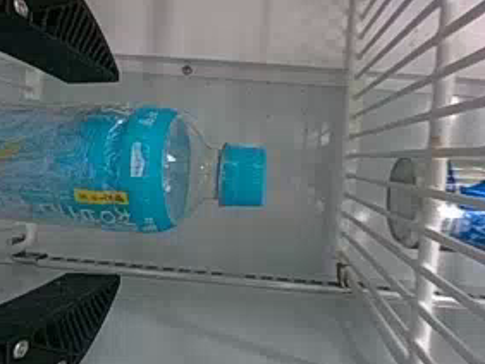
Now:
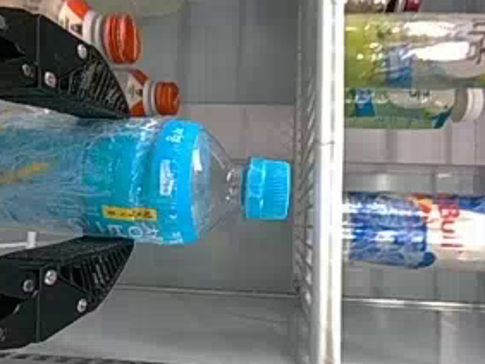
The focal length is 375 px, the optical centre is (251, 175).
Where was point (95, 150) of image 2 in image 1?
moved
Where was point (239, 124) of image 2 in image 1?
[258, 3]
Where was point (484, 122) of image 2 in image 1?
out of view
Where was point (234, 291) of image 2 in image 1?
[241, 275]
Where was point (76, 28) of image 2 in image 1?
out of view
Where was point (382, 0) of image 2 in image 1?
out of view
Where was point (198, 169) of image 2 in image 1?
moved
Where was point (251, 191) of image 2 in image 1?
moved
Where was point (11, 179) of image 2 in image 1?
moved
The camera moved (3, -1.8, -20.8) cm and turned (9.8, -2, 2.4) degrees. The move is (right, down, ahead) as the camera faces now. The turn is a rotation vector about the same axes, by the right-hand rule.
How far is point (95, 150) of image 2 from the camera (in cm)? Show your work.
Match in image 1: it moved, so can't triangulate
Estimated depth ≈ 17.7 cm
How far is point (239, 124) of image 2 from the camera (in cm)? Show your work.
Match in image 1: (258, 3)
Lens distortion: small
Without the rotation = (258, 3) rotated by (-9.8, 2, -2.4) degrees = (265, 75)
Shift in y = 75 − 124 = -49 px
Pixels from centre = 75 − 175 = -100 px
Depth = (focal length × move down − pixels from centre × move ahead) / shift = (375 × (-1.8) − (-100) × (-20.8)) / (-49) = (-675 − 2080) / (-49) = -2755 / (-49) = 56.2 cm
